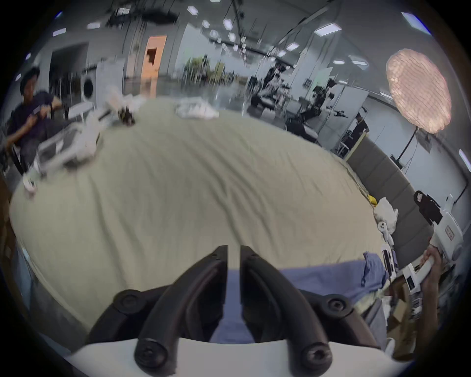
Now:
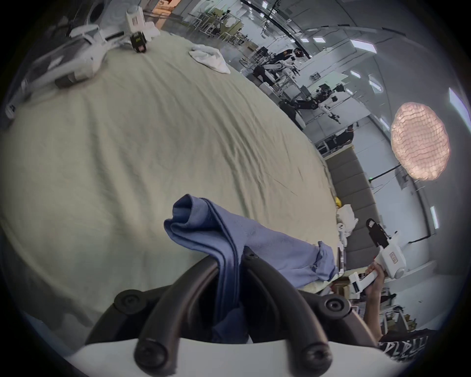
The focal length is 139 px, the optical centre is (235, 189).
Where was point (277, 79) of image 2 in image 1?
[275, 102]
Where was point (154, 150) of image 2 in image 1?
[146, 210]
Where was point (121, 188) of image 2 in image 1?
[121, 245]
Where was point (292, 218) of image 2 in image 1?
[314, 241]
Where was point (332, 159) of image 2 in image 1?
[353, 157]
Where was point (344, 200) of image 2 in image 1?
[378, 194]
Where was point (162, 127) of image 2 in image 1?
[152, 189]
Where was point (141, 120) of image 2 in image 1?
[134, 186]
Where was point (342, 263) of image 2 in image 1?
[392, 264]
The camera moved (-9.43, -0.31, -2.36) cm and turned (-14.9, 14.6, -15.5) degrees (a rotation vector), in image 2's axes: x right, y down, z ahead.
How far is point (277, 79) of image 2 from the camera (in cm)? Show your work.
Match in image 1: (275, 102)
Lens distortion: too large to triangulate
Depth by eye ≈ 301.0 cm
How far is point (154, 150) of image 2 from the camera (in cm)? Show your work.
Match in image 1: (146, 210)
Lens distortion: too large to triangulate
Depth by eye ≈ 21.2 cm
